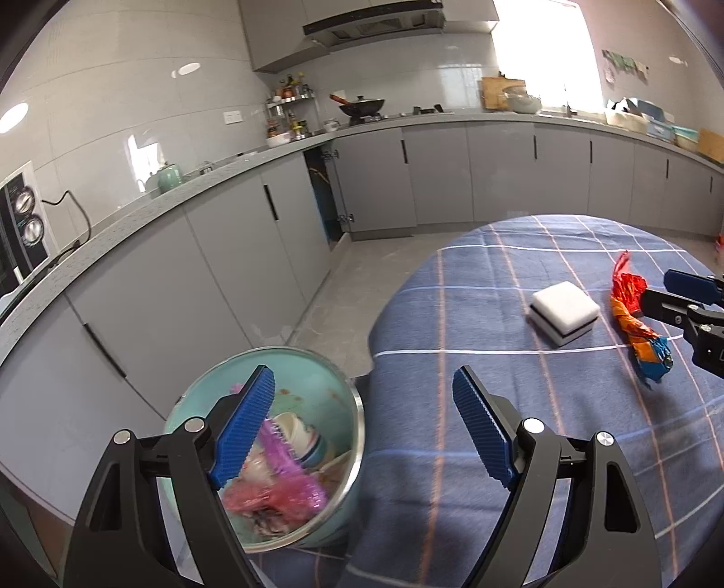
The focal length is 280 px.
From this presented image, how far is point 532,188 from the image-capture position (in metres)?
1.43

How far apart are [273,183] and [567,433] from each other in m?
1.14

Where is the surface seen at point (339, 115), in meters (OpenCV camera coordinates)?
(-0.186, -1.464, 1.894)

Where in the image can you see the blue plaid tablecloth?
(520,407)

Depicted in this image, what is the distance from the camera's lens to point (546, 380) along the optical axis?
18.0cm

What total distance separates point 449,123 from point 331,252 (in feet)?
3.45

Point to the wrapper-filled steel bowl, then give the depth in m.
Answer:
[316, 393], 0.319 m

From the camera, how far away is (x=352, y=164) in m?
1.62

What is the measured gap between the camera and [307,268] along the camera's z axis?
1.30m

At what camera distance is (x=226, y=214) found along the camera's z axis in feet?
2.52

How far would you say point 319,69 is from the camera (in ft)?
5.49

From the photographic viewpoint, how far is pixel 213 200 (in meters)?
0.71

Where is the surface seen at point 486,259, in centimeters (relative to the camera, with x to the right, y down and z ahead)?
(15.7, -4.8, 32.8)

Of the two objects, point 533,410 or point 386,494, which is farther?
point 533,410

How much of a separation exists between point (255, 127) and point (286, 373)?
1984mm

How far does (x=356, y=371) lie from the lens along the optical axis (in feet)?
3.35

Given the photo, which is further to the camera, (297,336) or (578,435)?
(297,336)

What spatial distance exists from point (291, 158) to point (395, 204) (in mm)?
817

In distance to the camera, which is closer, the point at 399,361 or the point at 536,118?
the point at 399,361
